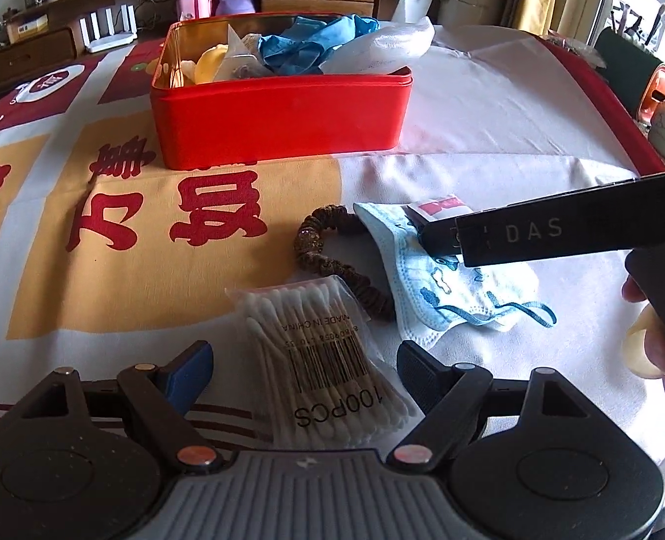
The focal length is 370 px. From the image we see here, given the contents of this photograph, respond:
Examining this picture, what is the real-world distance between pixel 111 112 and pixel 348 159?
0.750 feet

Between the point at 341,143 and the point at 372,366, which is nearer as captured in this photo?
the point at 372,366

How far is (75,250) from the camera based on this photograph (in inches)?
6.79

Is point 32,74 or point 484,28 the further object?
point 32,74

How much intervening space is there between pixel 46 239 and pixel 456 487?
24.6cm

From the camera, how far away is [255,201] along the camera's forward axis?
0.713 ft

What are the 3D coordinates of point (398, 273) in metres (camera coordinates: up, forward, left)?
(-0.002, 0.165, -0.030)

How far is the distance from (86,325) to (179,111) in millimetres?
136

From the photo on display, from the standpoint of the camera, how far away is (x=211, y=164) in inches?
9.19

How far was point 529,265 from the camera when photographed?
0.213 metres

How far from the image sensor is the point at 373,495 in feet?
0.169

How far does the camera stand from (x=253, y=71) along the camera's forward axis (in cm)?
22.4

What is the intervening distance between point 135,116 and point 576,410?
1.149ft

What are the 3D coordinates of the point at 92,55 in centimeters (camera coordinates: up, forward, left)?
(93.1, 114.3, 102.7)

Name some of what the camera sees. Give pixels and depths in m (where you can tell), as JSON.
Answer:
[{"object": "pale blue face mask", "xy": [452, 290], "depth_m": 0.177}, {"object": "brown ruffled hair tie", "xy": [329, 256]}, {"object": "red tin", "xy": [280, 128], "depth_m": 0.226}, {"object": "patterned tablecloth", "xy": [122, 246], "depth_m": 0.186}]

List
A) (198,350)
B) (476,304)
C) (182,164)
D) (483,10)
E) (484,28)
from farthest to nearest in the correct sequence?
(483,10) → (484,28) → (182,164) → (476,304) → (198,350)

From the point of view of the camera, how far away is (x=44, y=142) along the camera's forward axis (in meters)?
0.243

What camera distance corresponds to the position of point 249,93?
7.87 inches
